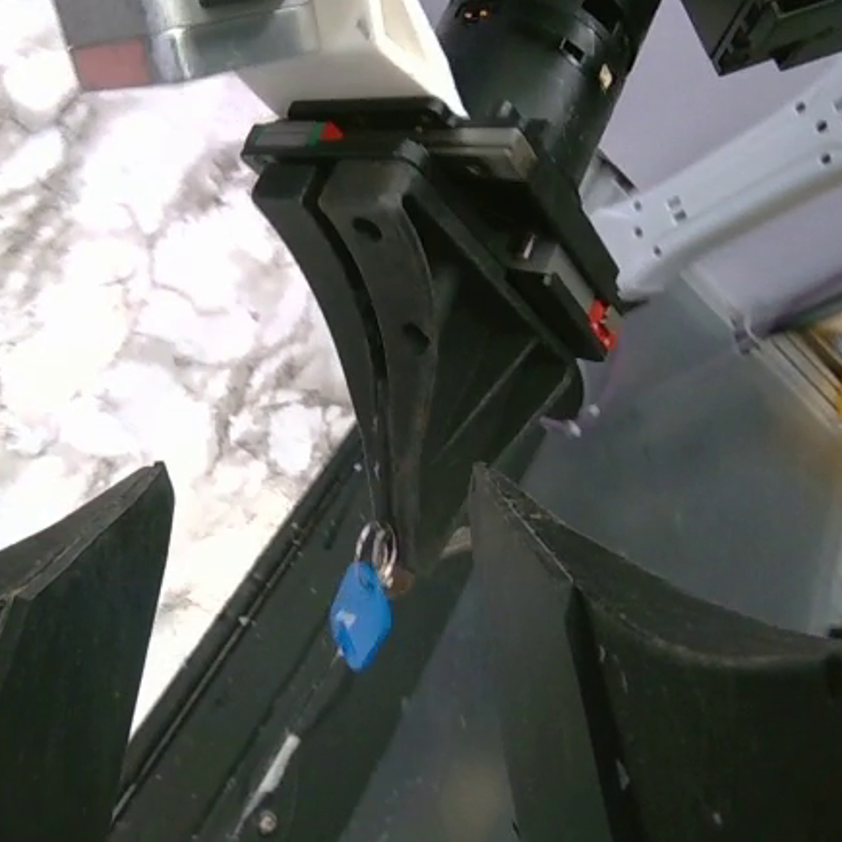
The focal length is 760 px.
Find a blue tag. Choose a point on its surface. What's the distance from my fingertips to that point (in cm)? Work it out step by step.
Where the fingertips would meet: pixel (319, 486), depth ~ 14.9 cm
Blue tag: pixel (360, 618), depth ~ 21.4 cm
Forward = object depth - fingertip depth = 21.4 - 14.9 = 6.5 cm
Right of the fingertips ~ 0.9 cm
Down from the fingertips ~ 4.6 cm
Distance = sqrt(forward**2 + right**2 + down**2) = sqrt(6.5**2 + 0.9**2 + 4.6**2) = 8.0 cm
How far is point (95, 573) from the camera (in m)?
0.106
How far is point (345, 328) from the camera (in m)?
0.206
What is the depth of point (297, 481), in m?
0.534
